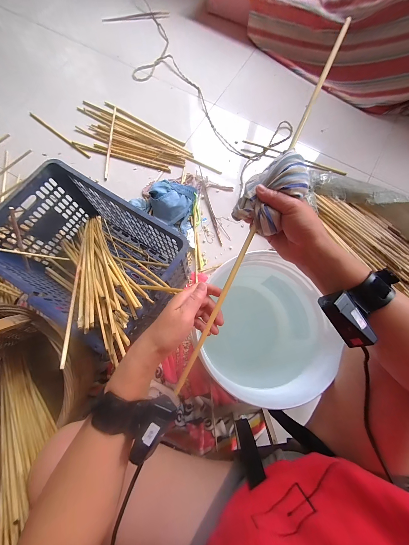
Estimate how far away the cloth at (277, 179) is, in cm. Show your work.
Edges: (294, 150), (238, 221)
Physical size ≈ 12.6 cm
Size in the image = √((294 - 238)² + (221 - 150)²) = 90 px
Focal length ≈ 210 px
Distance = focal length · physical size / size in the image = 210 · 12.6 / 90 = 29.4 cm
